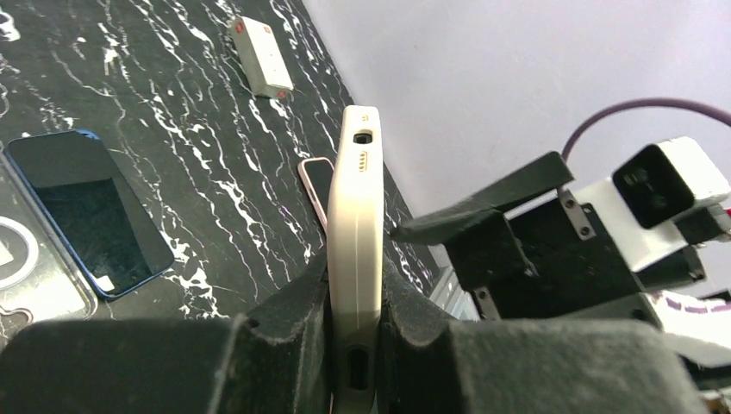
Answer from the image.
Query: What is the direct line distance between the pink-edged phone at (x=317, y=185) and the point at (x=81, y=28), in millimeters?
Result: Close to 321 mm.
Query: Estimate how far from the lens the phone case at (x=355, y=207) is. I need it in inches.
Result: The phone case at (x=355, y=207) sits about 3.3 in away.
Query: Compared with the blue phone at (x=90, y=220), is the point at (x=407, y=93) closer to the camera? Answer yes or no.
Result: no
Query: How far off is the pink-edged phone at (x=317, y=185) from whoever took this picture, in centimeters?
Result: It's about 55.7 cm away.
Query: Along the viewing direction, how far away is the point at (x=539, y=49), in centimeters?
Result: 61.9 cm, roughly.
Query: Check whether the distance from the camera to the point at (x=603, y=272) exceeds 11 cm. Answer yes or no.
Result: yes
